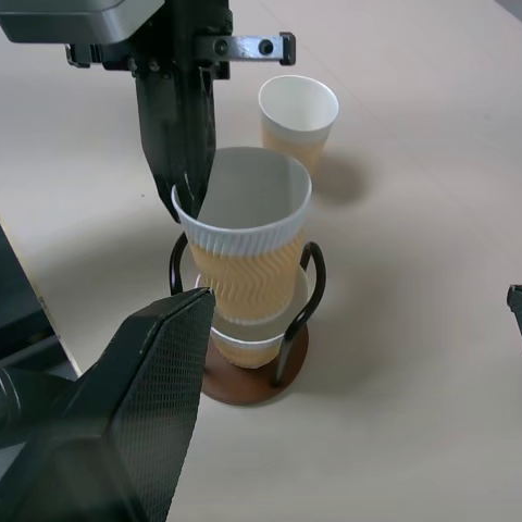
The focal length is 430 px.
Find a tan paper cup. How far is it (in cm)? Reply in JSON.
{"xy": [246, 239], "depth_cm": 20.2}
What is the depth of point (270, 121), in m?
0.39
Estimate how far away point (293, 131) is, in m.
0.39
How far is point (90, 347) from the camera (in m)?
0.34
